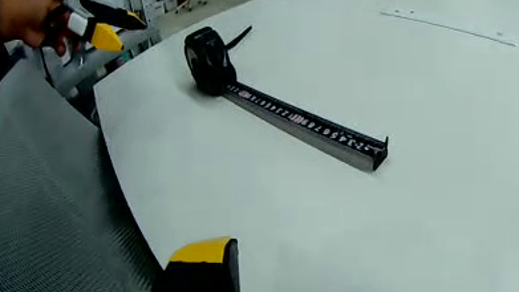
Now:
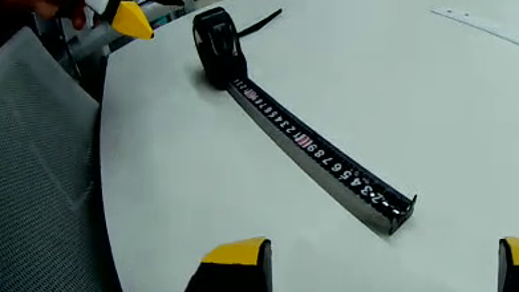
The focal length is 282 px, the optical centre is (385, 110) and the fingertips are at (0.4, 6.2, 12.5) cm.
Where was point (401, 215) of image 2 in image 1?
[380, 153]
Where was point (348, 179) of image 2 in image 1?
[336, 138]
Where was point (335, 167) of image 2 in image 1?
[325, 132]
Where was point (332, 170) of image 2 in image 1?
[324, 135]
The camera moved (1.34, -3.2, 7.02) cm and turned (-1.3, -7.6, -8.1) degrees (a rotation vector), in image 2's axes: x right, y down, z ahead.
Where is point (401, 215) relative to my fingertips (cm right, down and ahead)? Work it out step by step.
In image 1: (380, 153)
Lens distortion: small
Corrected for the turn = (380, 153) rotated by (1.3, 7.6, 8.1) degrees = (412, 148)
Parallax in y = 148 - 215 = -67 px
Pixels from centre = 148 - 110 = 38 px
Depth = (focal length * move down - pixels from centre * move ahead) / parallax = (282 * (-3.2) - 38 * 7.02) / (-67) = (-902.4 - 266.76) / (-67) = -1169.16 / (-67) = 17.5 cm
Right of the camera: about 1.0 cm
Down from the camera: about 6.9 cm
Offset = (right, down, depth) - fingertips = (1.0, 6.9, 17.5) - (0.4, 6.2, 12.5) = (0.6, 0.7, 5.0) cm
If I closed now, would that point be between the fingertips? no
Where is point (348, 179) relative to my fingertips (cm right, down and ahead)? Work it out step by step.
In image 1: (336, 138)
Lens distortion: small
Corrected for the turn = (336, 138) rotated by (1.3, 7.6, 8.1) degrees = (371, 127)
Parallax in y = 127 - 179 = -52 px
Pixels from centre = 127 - 110 = 17 px
Depth = (focal length * move down - pixels from centre * move ahead) / parallax = (282 * (-3.2) - 17 * 7.02) / (-52) = (-902.4 - 119.34) / (-52) = -1021.74 / (-52) = 19.6 cm
Right of the camera: about -2.7 cm
Down from the camera: about 5.0 cm
Offset = (right, down, depth) - fingertips = (-2.7, 5.0, 19.6) - (0.4, 6.2, 12.5) = (-3.1, -1.2, 7.1) cm
If I closed now, would that point be between the fingertips? no
